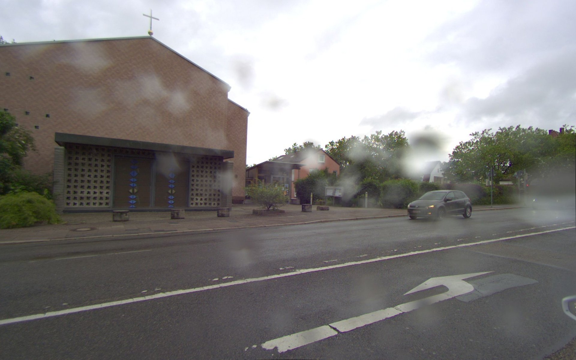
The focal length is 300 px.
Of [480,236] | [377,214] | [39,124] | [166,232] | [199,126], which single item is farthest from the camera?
[199,126]

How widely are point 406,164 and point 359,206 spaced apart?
2908cm

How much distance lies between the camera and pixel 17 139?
1604cm

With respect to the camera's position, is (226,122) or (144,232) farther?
(226,122)

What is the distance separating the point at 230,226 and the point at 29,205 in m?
7.14

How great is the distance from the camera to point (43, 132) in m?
18.4

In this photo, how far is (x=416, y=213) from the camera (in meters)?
15.0

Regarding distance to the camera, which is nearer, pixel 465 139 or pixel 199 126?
pixel 199 126

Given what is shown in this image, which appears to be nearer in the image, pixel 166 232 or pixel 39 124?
pixel 166 232

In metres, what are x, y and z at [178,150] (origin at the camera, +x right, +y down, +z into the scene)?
(-6.97, -1.93, 18.47)

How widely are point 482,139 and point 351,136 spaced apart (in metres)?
32.2

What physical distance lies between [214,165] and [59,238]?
12633 millimetres

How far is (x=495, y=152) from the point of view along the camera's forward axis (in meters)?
52.7

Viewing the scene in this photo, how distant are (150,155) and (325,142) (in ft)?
211

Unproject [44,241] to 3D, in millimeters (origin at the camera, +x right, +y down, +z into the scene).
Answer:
(-6778, 1561, 8162)

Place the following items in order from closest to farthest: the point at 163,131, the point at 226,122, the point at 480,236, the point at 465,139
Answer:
1. the point at 480,236
2. the point at 163,131
3. the point at 226,122
4. the point at 465,139

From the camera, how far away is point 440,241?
24.6ft

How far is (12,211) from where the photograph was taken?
10223 mm

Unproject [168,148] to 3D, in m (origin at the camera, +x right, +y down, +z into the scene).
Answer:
(-7.38, -1.98, 17.95)

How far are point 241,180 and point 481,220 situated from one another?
20.5m

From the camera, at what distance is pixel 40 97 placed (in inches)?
723

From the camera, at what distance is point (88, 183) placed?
16757 millimetres

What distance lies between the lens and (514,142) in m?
48.4
